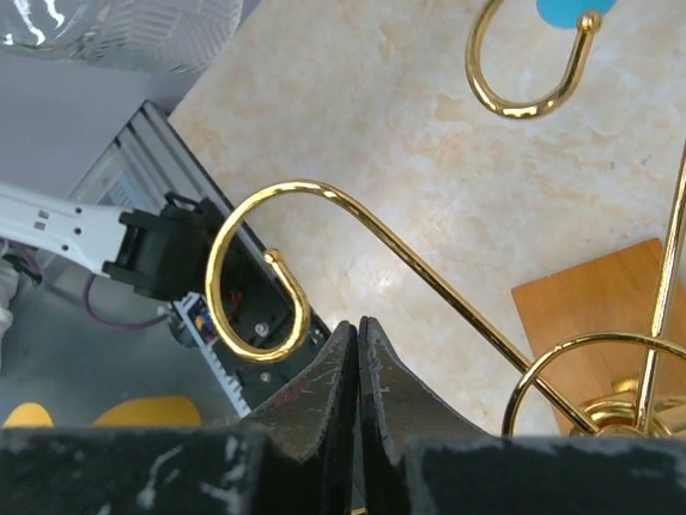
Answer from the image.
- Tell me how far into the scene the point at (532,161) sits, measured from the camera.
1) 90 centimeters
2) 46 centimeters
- 2
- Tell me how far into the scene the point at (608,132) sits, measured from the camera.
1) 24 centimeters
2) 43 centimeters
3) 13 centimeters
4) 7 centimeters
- 2
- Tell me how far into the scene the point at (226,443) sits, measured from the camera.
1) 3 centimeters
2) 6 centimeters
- 1
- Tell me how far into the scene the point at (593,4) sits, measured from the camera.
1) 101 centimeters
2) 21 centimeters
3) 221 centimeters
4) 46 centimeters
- 4
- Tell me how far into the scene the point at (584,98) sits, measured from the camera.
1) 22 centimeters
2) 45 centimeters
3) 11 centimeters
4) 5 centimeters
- 2
